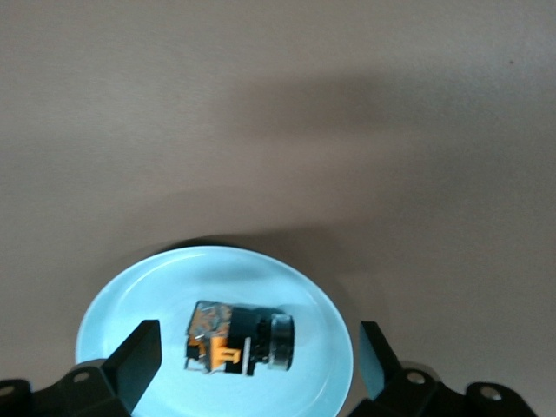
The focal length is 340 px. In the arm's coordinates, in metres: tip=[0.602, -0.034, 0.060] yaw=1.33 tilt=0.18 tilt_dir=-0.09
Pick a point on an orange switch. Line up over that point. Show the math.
Orange switch: at (241, 340)
Spot straight below the gripper: (262, 283)
Offset right in the image ≈ -0.013 m
Offset up in the image ≈ -0.023 m
Image right, in the arm's axes = (cos(yaw), sin(yaw)) = (cos(1.33), sin(1.33)) = (0.238, 0.971)
Image up, in the arm's axes = (-sin(yaw), cos(yaw)) = (-0.971, 0.238)
Move = offset right × image right + offset up × image up = -0.013 × (0.238, 0.971) + (-0.023) × (-0.971, 0.238) = (0.019, -0.018) m
Goal = tip + move = (0.602, -0.034) + (0.019, -0.018) = (0.621, -0.052) m
Distance to move = √(0.019² + (-0.018)²) = 0.026 m
Lined up before moving (within 0.02 m)? 0.026 ≥ 0.02, so no
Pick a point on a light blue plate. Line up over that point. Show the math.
Light blue plate: at (131, 307)
Spot straight below the gripper: (262, 283)
Offset right in the image ≈ -0.089 m
Offset up in the image ≈ -0.017 m
Image right, in the arm's axes = (cos(yaw), sin(yaw)) = (cos(1.33), sin(1.33)) = (0.238, 0.971)
Image up, in the arm's axes = (-sin(yaw), cos(yaw)) = (-0.971, 0.238)
Move = offset right × image right + offset up × image up = -0.089 × (0.238, 0.971) + (-0.017) × (-0.971, 0.238) = (-0.005, -0.090) m
Goal = tip + move = (0.602, -0.034) + (-0.005, -0.090) = (0.597, -0.124) m
Distance to move = √((-0.005)² + (-0.090)²) = 0.090 m
Lined up before moving (within 0.02 m)? 0.090 ≥ 0.02, so no
